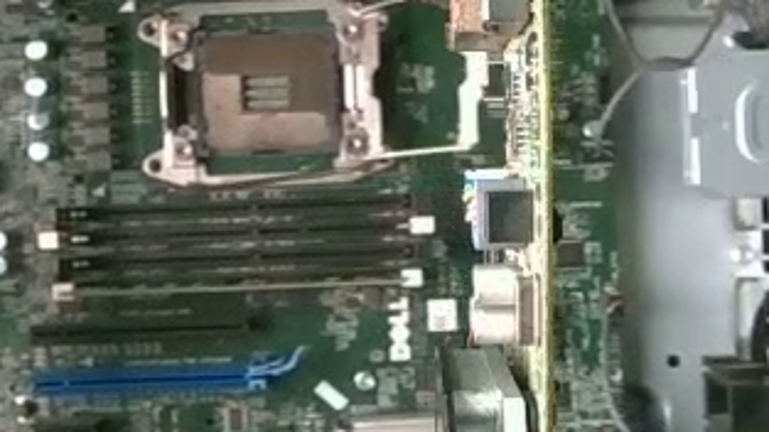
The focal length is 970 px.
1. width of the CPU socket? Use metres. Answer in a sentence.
The CPU socket is roughly 0.088 m across.
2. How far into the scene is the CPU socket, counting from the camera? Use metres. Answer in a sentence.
The range from the camera to the CPU socket is 0.399 m.
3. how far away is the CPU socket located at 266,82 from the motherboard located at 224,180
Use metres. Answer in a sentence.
Taking depth into account, the motherboard located at 224,180 and the CPU socket located at 266,82 are 0.044 m apart.
